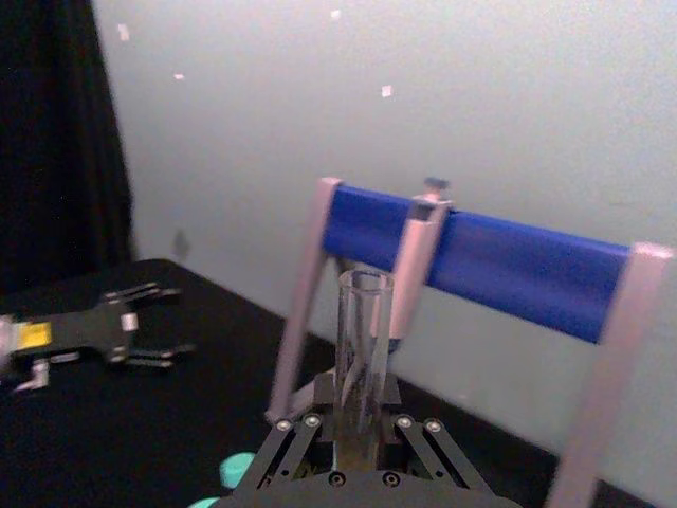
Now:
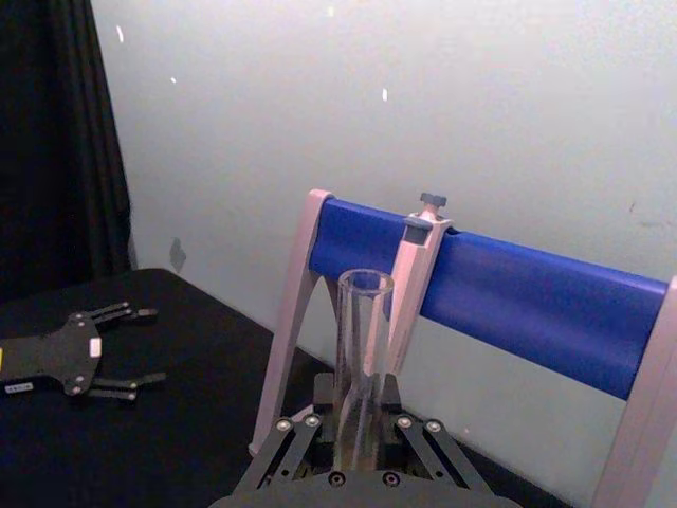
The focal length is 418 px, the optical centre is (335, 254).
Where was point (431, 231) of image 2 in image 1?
[434, 210]
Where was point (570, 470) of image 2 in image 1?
[554, 423]
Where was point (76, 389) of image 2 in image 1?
[117, 358]
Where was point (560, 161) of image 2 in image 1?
[543, 150]
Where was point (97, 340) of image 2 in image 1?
[131, 315]
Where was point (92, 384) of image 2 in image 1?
[130, 354]
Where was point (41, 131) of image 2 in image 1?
[45, 126]
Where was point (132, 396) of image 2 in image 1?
[165, 364]
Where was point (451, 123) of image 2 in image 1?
[447, 117]
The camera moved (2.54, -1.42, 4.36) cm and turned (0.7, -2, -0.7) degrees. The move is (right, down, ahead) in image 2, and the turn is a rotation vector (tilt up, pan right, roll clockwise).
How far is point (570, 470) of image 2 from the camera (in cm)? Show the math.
Match in image 1: (554, 423)
Lens distortion: small
Without the rotation = (554, 423) rotated by (-0.7, 2, 0.7) degrees = (572, 435)
Shift in y = 435 - 470 = -35 px
Pixels from centre = 435 - 254 = 181 px
Depth = (focal length * move down - pixels from centre * move ahead) / shift = (418 * (-1.42) - 181 * 4.36) / (-35) = (-593.56 - 789.16) / (-35) = -1382.72 / (-35) = 39.5 cm
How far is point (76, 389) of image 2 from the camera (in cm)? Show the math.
Match in image 1: (117, 358)
Lens distortion: small
Without the rotation = (117, 358) rotated by (-0.7, 2, 0.7) degrees = (133, 359)
Shift in x = 133 - 76 = 57 px
Pixels from centre = 133 - 335 = -202 px
Depth = (focal length * move right - pixels from centre * move ahead) / shift = (418 * 2.54 - (-202) * 4.36) / 57 = (1061.72 - (-880.72)) / 57 = 1942.44 / 57 = 34.1 cm
